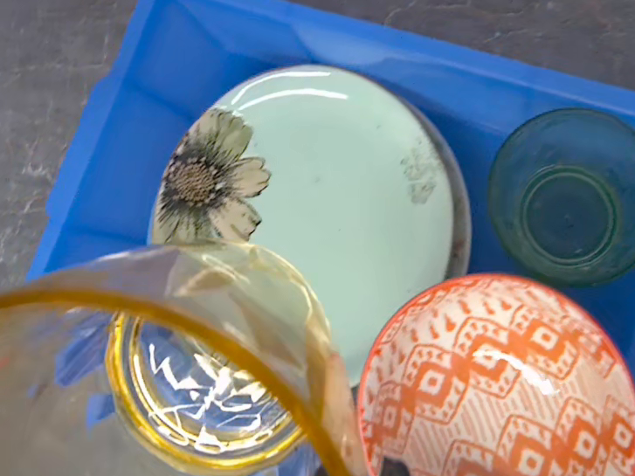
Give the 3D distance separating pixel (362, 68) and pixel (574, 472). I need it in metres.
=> 0.242 m.
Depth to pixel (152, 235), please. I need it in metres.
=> 0.401 m.
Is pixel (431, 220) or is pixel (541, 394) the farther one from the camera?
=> Pixel (431, 220).
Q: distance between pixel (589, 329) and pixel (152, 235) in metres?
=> 0.274 m.
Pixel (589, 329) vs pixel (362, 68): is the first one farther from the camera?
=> No.
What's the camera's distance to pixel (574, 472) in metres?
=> 0.274 m.
